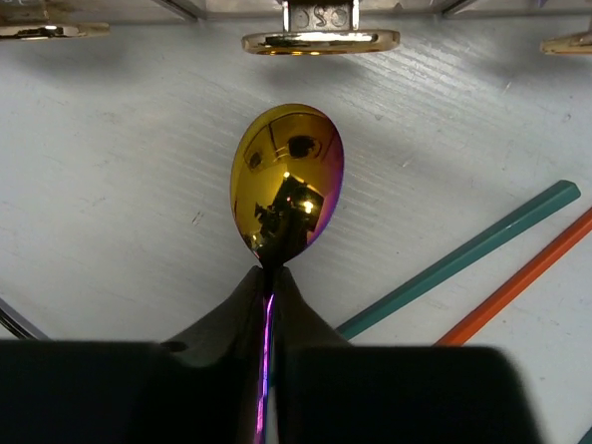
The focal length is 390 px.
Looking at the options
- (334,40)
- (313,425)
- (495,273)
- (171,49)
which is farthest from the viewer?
(495,273)

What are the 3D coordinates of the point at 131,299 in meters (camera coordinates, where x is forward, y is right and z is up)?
(0.165, -0.071, -0.033)

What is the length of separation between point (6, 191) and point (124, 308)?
0.066 metres

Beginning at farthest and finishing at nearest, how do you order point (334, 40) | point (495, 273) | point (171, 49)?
point (495, 273) → point (171, 49) → point (334, 40)

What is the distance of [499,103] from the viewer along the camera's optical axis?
0.136 metres

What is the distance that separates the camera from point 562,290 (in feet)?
0.513

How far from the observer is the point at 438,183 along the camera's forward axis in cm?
14.5

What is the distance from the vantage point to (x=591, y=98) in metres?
0.134

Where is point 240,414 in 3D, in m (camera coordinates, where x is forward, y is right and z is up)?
(0.081, -0.012, -0.041)

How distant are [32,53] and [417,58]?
0.441 feet

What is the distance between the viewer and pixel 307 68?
0.135 meters

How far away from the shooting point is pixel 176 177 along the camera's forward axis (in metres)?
0.148

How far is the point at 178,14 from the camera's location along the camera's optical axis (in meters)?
0.121

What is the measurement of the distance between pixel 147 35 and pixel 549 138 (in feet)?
0.475

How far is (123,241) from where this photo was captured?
15.7 cm

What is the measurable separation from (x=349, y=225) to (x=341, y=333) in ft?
0.156

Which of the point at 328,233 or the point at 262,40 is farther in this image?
the point at 328,233

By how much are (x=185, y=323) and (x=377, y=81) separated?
0.406 ft

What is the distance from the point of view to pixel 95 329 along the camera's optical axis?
170mm

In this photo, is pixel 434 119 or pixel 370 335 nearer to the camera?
pixel 434 119

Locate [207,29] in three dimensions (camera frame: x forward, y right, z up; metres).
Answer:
(0.132, -0.030, 0.065)

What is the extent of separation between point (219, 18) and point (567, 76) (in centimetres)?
11.8

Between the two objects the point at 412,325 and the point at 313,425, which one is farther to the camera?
the point at 412,325
